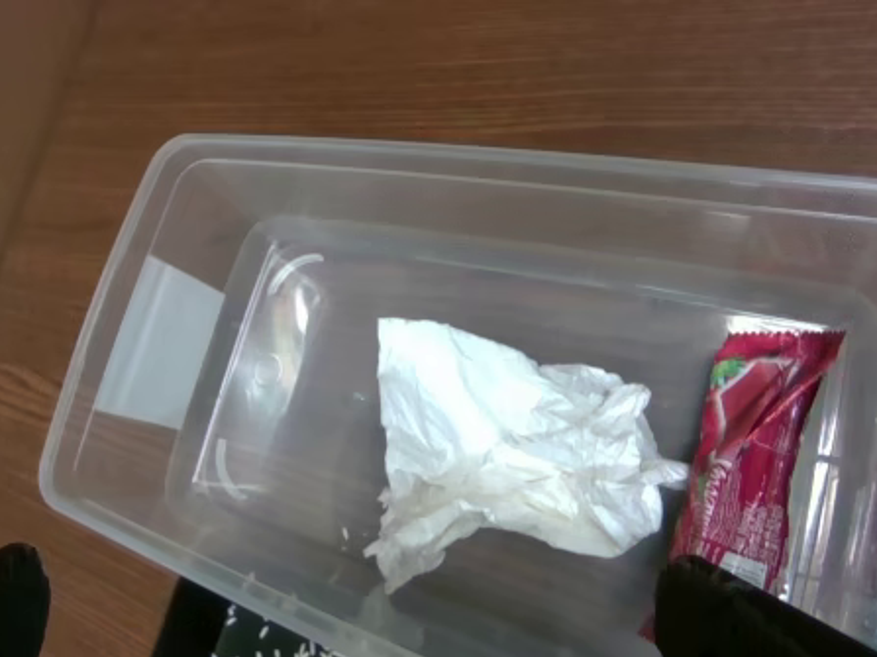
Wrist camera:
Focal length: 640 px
- sideways offset of the red wrapper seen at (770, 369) from fingertips (centimeters): 16.7 right
- the white tissue left-right offset from the fingertips (centimeters): 7.1 right
- depth to the red wrapper (centimeters): 25.4
